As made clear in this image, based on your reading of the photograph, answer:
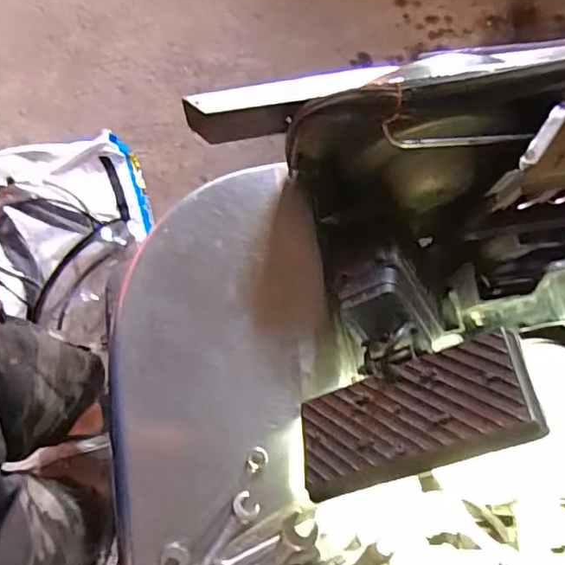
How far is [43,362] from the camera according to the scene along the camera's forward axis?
0.730 metres

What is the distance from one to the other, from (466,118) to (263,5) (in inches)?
51.21

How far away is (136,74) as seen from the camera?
159.3 cm

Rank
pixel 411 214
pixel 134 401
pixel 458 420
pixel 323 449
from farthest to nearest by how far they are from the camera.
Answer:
pixel 411 214
pixel 134 401
pixel 323 449
pixel 458 420

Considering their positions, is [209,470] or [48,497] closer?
[209,470]

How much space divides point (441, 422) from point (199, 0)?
159.1 cm

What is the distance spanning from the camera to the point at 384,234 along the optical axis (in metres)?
0.685

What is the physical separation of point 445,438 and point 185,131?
1245 millimetres

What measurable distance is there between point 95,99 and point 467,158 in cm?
123.5

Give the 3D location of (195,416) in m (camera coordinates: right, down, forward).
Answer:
(-0.091, 0.140, 0.596)

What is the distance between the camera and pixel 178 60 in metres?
1.548

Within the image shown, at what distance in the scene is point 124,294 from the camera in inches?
24.94

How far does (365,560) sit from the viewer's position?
1.846 feet

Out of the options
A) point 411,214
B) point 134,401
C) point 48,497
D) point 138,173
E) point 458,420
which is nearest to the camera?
point 458,420

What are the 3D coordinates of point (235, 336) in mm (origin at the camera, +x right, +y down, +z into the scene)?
(-52, 59, 627)

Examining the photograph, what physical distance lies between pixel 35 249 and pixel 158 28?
728mm

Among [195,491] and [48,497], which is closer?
[195,491]

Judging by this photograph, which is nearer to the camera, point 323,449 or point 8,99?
point 323,449

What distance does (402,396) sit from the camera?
1.693 feet

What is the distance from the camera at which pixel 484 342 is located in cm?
49.9

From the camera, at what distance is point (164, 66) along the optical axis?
1564 mm

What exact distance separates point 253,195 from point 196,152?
91.2 cm

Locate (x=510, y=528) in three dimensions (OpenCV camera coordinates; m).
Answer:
(0.331, 0.359, 0.843)
